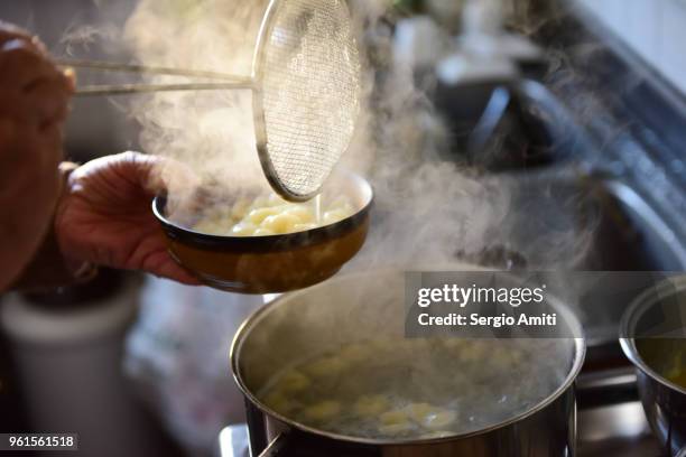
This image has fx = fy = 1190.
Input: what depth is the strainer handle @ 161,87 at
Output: 73.6 centimetres.
